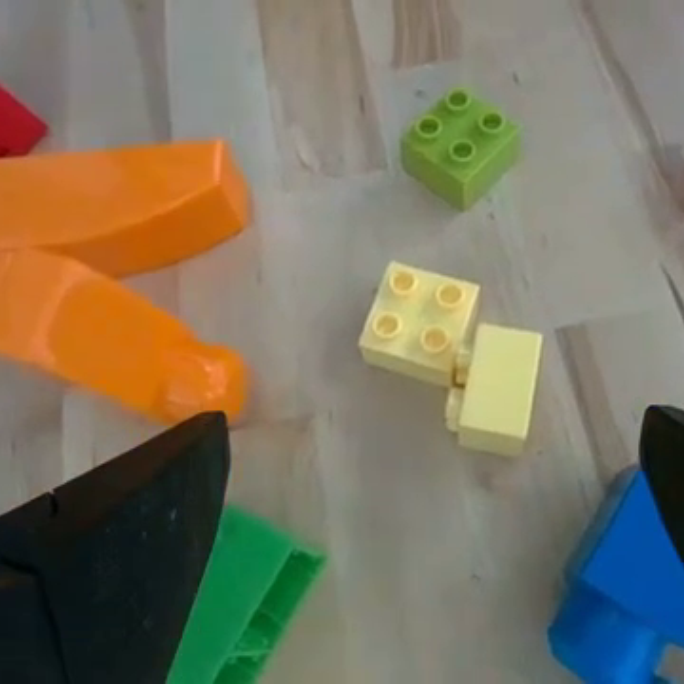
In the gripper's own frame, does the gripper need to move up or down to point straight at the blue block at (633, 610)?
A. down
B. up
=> A.
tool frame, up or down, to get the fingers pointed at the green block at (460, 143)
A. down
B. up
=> B.
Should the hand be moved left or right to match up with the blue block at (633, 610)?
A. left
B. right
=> B.
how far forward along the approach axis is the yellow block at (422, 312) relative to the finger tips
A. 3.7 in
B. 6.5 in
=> A.
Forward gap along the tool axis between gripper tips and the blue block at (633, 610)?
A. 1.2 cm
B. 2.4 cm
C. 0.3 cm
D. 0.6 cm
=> B.
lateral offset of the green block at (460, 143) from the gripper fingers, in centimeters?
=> Right 1.3 cm.
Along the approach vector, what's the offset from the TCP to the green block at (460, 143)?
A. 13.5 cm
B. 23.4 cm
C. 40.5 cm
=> A.
